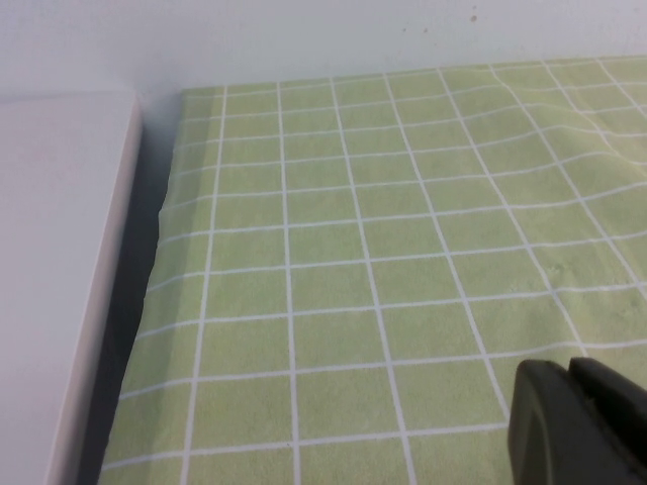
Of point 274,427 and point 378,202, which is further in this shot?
point 378,202

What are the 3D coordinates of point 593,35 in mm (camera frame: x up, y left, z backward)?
(211, -269, -604)

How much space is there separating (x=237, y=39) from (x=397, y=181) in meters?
0.23

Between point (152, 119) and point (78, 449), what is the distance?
0.39m

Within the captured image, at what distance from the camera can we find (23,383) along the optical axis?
338 mm

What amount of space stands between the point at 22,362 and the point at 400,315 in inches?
8.60

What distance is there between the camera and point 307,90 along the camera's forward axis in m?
0.59

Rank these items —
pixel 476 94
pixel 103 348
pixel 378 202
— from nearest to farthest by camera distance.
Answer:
pixel 103 348 < pixel 378 202 < pixel 476 94

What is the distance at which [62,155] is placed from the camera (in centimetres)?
52.5

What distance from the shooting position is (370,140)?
0.52m

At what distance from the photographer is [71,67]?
0.59 meters

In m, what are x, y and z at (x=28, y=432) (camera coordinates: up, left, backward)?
(-0.093, 0.148, -0.313)

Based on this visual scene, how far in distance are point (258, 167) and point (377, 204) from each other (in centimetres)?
10.8

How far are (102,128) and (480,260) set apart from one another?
1.187ft

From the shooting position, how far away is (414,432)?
301 mm

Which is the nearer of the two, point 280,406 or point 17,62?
point 280,406

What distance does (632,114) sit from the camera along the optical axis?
529 millimetres

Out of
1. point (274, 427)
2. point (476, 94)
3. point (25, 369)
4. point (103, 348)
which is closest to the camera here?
point (274, 427)

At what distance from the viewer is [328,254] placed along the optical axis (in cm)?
40.8

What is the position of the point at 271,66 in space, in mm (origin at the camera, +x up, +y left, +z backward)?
(182, 47, -601)

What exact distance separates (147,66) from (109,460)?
0.41 meters

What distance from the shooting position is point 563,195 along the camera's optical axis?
1.447ft

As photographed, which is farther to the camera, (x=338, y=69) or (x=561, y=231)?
(x=338, y=69)
